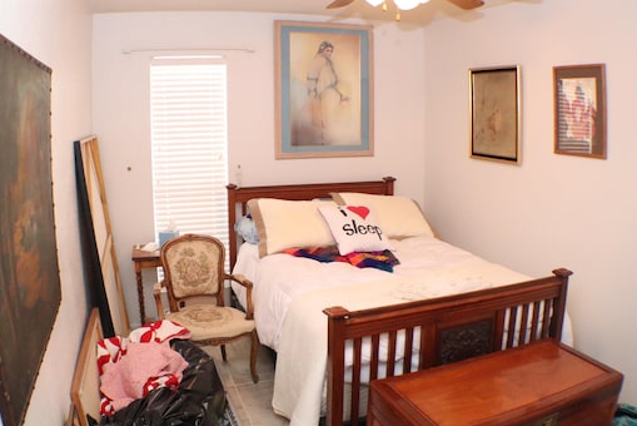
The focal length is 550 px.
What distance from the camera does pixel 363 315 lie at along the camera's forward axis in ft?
8.29

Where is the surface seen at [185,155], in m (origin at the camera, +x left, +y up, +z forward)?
(1.02, 0.44, 4.18)

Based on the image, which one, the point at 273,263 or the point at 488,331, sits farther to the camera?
the point at 273,263

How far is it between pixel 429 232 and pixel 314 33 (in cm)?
181

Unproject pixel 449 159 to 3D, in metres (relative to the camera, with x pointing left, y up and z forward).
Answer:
(-1.08, 0.44, 4.57)

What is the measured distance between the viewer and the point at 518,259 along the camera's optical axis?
3941 mm

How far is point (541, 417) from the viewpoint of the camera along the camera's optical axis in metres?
2.29

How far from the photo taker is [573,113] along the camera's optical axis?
11.2 feet

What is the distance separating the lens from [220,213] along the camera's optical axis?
4323 millimetres

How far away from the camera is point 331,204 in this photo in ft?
13.7

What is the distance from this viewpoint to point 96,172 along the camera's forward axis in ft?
11.1

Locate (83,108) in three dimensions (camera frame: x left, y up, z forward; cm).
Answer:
(140, 62, 320)

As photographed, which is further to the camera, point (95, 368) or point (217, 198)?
point (217, 198)

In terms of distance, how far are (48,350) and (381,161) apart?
138 inches

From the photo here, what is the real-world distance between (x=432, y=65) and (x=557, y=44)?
130 cm

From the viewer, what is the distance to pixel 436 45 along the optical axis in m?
4.60

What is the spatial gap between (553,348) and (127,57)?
3.33m

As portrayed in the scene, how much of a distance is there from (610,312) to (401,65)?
8.27 feet

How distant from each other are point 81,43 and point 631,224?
329 cm

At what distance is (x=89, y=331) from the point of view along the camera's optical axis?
98.9 inches

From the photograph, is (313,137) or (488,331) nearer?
(488,331)

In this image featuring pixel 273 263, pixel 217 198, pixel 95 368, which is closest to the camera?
pixel 95 368

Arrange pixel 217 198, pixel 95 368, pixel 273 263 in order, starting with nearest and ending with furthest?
pixel 95 368 → pixel 273 263 → pixel 217 198
